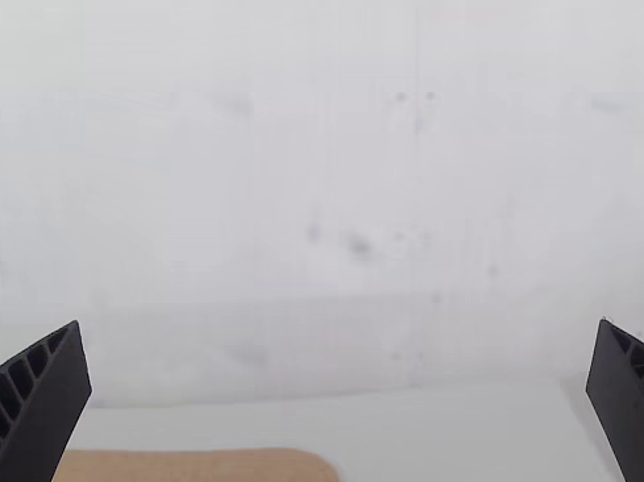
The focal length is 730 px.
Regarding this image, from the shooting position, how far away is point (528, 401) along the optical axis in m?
0.507

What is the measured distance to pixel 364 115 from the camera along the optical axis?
0.695 m

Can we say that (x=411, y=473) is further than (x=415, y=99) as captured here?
No

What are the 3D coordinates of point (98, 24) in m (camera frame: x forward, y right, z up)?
(0.640, -0.217, 0.210)

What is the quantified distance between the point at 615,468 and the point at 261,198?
43.4 centimetres

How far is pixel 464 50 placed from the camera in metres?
0.672

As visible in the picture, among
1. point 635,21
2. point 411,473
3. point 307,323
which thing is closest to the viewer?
point 411,473

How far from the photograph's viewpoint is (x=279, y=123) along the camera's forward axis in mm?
693

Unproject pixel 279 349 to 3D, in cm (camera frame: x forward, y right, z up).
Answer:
(79.1, -4.6, -11.9)

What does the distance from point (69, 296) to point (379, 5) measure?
44.7 cm

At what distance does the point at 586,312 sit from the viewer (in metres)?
0.797

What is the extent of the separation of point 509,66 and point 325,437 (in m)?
0.408

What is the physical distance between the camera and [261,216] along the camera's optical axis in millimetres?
730

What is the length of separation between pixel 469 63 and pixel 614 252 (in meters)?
0.279

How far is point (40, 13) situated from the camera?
0.629m

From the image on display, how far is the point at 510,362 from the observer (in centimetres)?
81.7

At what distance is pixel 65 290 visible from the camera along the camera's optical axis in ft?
2.459

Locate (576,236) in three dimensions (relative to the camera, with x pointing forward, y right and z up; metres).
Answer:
(0.758, 0.278, 0.006)

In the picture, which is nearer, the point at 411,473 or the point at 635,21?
the point at 411,473

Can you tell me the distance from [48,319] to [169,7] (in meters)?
0.370

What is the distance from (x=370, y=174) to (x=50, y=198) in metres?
0.332

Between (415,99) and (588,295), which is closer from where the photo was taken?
(415,99)

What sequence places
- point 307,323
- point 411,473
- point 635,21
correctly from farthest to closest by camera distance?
1. point 307,323
2. point 635,21
3. point 411,473
